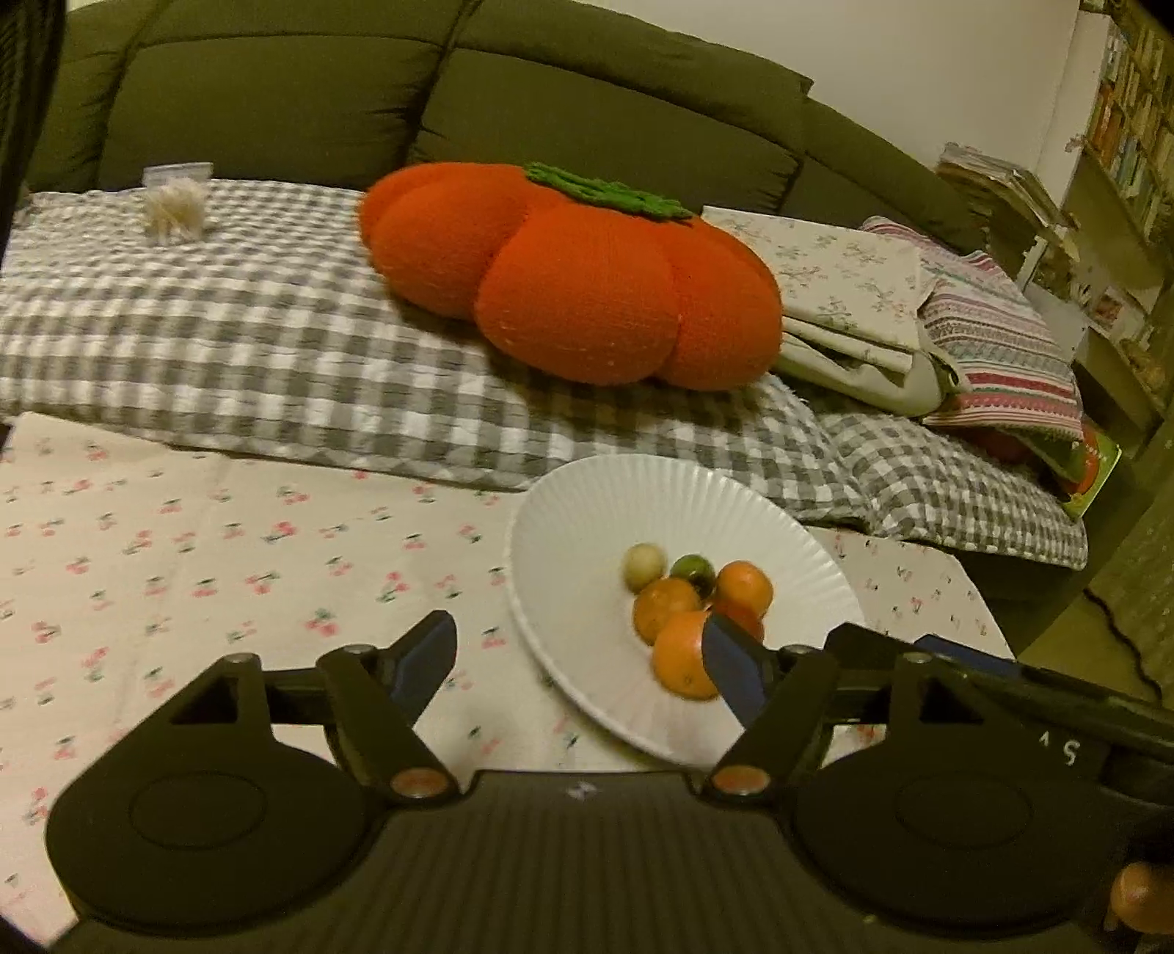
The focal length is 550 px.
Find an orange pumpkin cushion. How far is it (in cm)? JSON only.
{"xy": [585, 293], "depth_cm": 30.9}
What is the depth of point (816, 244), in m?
0.60
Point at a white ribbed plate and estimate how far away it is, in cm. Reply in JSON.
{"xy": [569, 534], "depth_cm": 29.9}
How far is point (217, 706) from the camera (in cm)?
7.4
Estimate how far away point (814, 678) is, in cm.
8.7
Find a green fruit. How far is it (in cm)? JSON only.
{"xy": [690, 568], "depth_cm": 30.2}
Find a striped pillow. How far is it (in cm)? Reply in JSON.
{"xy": [976, 316], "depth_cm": 54.9}
